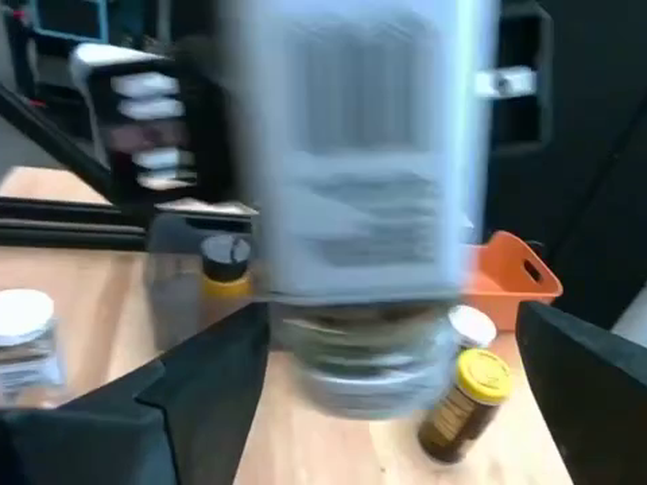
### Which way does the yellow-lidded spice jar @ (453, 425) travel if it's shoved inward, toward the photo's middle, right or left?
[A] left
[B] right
[A] left

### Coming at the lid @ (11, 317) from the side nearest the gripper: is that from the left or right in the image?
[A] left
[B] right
[B] right

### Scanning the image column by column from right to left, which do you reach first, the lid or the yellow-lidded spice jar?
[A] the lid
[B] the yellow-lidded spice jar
[B] the yellow-lidded spice jar

